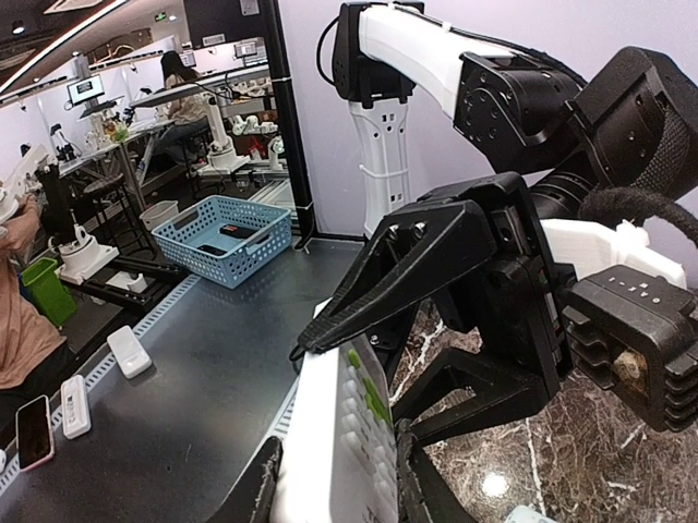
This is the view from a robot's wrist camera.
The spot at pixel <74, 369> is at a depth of 0.562m.
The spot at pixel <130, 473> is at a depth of 0.387m.
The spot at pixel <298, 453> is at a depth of 0.082m.
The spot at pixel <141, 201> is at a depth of 2.875m.
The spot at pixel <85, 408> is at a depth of 0.462m.
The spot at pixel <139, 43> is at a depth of 3.507m.
